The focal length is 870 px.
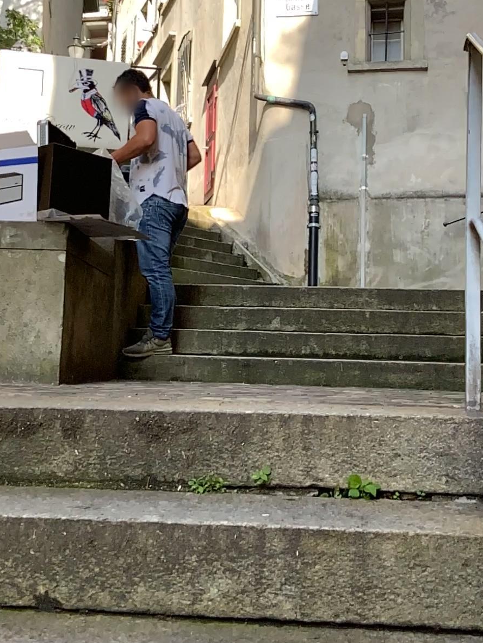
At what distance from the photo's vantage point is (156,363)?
4.51 m

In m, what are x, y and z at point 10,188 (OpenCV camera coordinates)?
(-0.98, -0.56, 3.67)

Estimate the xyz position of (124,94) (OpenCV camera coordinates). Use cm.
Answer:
(-65, -124, 471)

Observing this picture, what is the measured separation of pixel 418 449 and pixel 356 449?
0.43 feet

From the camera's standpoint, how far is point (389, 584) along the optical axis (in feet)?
5.14

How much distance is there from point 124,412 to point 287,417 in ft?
1.21

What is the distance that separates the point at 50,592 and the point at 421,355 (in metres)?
3.40

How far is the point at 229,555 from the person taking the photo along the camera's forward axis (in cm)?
159

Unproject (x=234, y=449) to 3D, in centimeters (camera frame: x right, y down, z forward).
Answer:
(-2, 28, 193)

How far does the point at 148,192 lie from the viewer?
4809 millimetres

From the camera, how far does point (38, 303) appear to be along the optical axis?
11.6 feet

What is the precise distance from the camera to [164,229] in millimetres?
4865

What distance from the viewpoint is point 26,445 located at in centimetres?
196

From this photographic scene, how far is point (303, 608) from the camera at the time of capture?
1.56 metres

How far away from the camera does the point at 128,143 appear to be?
4807 mm
